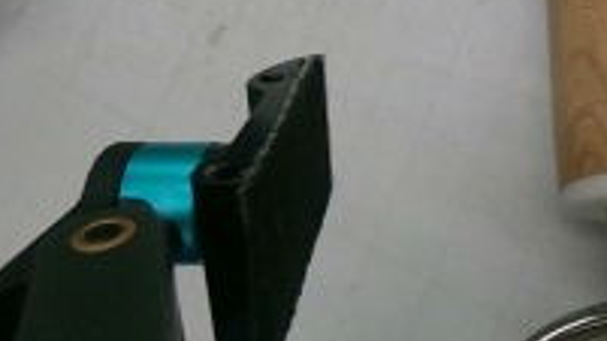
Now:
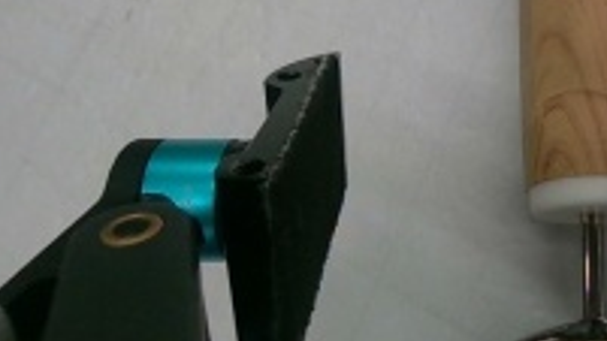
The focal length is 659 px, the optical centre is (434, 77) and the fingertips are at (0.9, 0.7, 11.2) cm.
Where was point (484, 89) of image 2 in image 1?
[519, 108]
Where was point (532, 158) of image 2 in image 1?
[565, 160]
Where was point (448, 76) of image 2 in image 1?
[487, 99]
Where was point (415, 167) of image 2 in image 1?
[460, 179]
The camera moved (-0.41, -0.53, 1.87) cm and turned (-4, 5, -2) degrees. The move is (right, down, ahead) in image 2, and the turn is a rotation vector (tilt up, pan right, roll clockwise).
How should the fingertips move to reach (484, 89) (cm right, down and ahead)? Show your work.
In image 1: (519, 108)
Lens distortion: small
Corrected for the turn = (519, 108) rotated by (4, -5, 2) degrees = (461, 64)
Shift in y = 64 - 89 = -25 px
Pixels from centre = 64 - 77 = -13 px
Depth = (focal length * move down - pixels from centre * move ahead) / shift = (659 * (-0.53) - (-13) * 1.87) / (-25) = (-349.27 - (-24.31)) / (-25) = -324.96 / (-25) = 13.0 cm
Right of the camera = (x - centre x) * depth / focal length = (484 - 434) * 13.0 / 659 = 1.0 cm
Down from the camera = (y - centre y) * depth / focal length = (89 - 77) * 13.0 / 659 = 0.2 cm
Offset = (right, down, depth) - fingertips = (1.0, 0.2, 13.0) - (0.9, 0.7, 11.2) = (0.1, -0.5, 1.8) cm
Between the fingers? no
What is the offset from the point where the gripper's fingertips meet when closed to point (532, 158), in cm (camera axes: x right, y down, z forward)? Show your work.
In image 1: (565, 160)
Lens distortion: small
Corrected for the turn = (565, 160) rotated by (4, -5, 2) degrees = (503, 116)
Shift in y = 116 - 158 = -42 px
Pixels from centre = 116 - 77 = 39 px
Depth = (focal length * move down - pixels from centre * move ahead) / shift = (659 * (-0.53) - 39 * 1.87) / (-42) = (-349.27 - 72.93) / (-42) = -422.2 / (-42) = 10.1 cm
Right of the camera = (x - centre x) * depth / focal length = (532 - 434) * 10.1 / 659 = 1.5 cm
Down from the camera = (y - centre y) * depth / focal length = (158 - 77) * 10.1 / 659 = 1.2 cm
Offset = (right, down, depth) - fingertips = (1.5, 1.2, 10.1) - (0.9, 0.7, 11.2) = (0.6, 0.5, -1.1) cm
Between the fingers? yes
